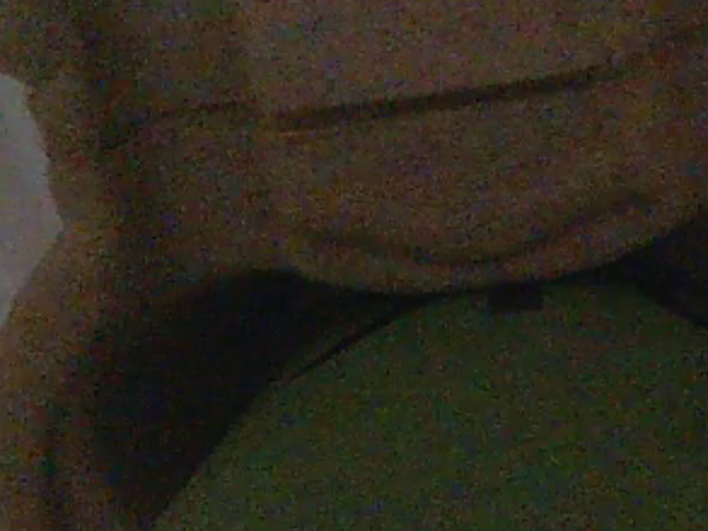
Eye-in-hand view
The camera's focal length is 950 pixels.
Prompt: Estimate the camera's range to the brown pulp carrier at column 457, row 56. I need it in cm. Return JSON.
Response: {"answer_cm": 8.0}

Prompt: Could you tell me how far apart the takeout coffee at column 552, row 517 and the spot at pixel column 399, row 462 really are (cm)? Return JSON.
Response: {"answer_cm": 1.2}

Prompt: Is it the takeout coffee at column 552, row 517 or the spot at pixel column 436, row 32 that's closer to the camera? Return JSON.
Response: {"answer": "takeout coffee at column 552, row 517"}

